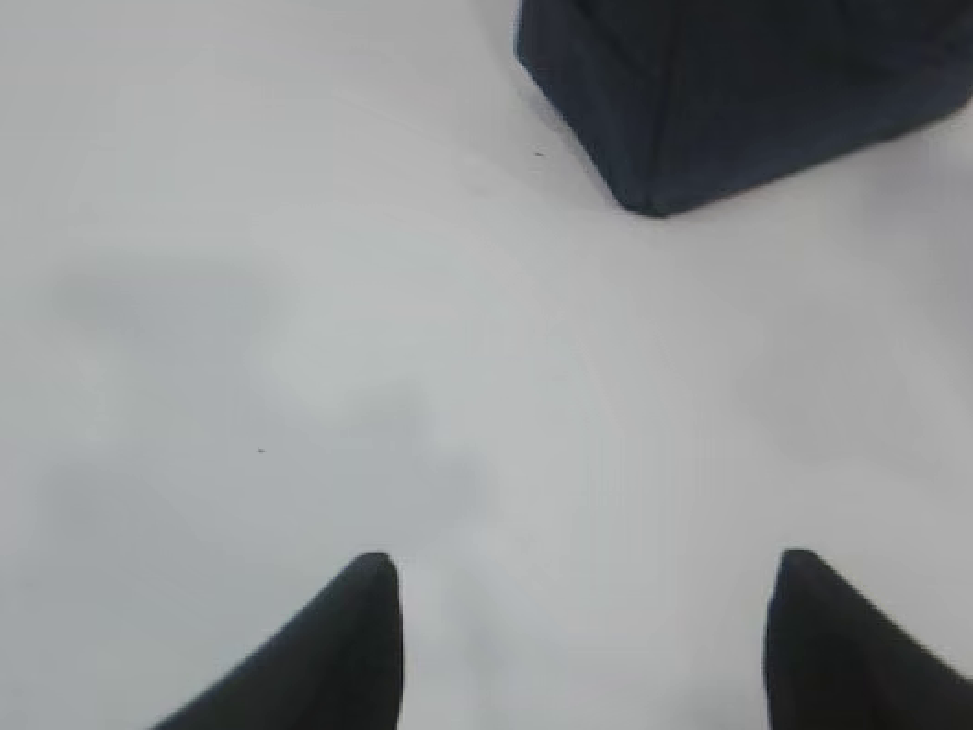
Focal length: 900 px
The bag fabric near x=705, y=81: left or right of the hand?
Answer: right
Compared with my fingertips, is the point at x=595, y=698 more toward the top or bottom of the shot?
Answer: bottom
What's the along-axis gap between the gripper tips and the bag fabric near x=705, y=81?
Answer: 27.8 centimeters
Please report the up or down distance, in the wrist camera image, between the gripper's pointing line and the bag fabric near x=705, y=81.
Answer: up: 5.3 centimeters
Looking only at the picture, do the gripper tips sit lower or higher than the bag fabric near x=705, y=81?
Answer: lower
